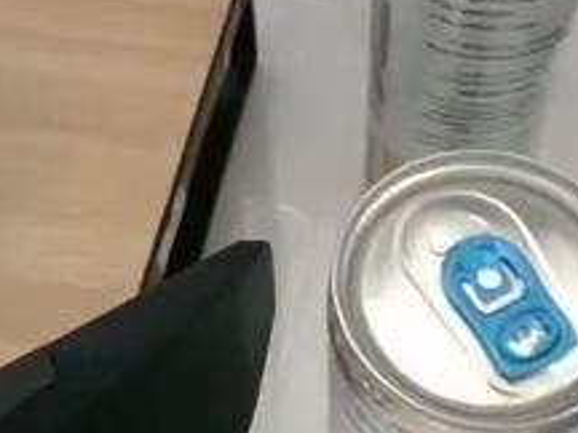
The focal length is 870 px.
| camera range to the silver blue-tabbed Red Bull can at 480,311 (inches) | 5.5 |
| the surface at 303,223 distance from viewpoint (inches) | 12.1 |
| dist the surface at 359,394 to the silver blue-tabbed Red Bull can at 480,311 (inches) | 0.9 |
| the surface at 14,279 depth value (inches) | 9.7 |
